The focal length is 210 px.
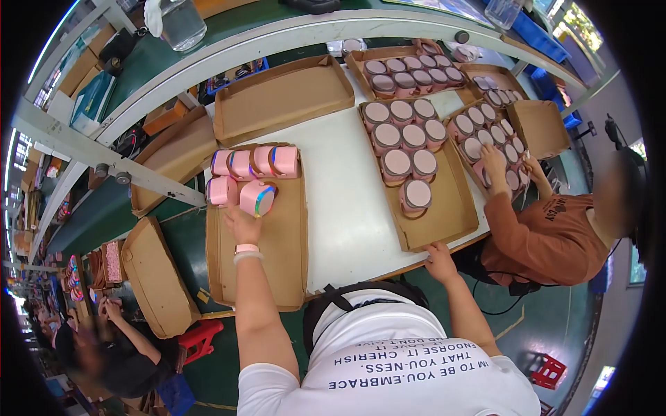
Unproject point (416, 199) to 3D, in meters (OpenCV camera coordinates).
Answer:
(0.263, -0.046, 0.583)

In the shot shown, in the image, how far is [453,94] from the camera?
2.311 ft

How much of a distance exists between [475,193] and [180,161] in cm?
108.2

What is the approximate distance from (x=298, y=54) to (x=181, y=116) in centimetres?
60.4

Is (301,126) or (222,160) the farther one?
(301,126)

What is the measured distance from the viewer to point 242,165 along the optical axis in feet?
1.981

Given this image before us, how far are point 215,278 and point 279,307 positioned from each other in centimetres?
24.3

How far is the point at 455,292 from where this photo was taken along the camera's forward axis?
41.2 cm

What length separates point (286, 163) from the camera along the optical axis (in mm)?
603

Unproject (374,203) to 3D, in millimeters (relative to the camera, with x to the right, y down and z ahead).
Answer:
(154, -37, 661)

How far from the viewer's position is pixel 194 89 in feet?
2.428

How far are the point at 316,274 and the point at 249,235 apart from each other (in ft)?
0.823

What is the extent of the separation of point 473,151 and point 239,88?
3.110 feet

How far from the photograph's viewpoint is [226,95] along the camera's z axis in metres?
0.723

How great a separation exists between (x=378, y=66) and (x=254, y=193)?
65.5 cm

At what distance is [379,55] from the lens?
2.384 ft

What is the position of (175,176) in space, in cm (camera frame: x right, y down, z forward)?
(-53.3, -13.7, 61.2)

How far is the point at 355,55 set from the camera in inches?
27.43

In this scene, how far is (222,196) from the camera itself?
1.919ft

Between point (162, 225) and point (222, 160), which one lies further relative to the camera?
point (162, 225)
